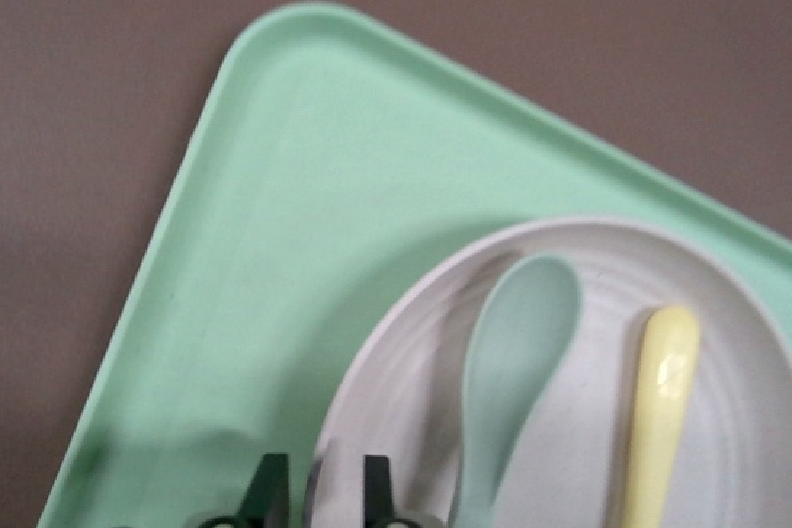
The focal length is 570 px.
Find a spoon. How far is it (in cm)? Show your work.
Location: (509, 364)
Opposite edges: (456, 487), (556, 256)
Size in pixels = √((556 - 456)² + (487 - 256)²) = 252 px
Actual size ≈ 8.1 cm
Depth = focal length · actual size / size in pixels = 570 · 8.1 / 252 = 18.3 cm
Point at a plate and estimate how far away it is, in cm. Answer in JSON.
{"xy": [734, 525], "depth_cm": 21.1}
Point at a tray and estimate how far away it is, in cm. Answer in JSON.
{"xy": [227, 320], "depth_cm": 17.6}
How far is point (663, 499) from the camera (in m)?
0.201
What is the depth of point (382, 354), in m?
0.166
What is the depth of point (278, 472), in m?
0.151
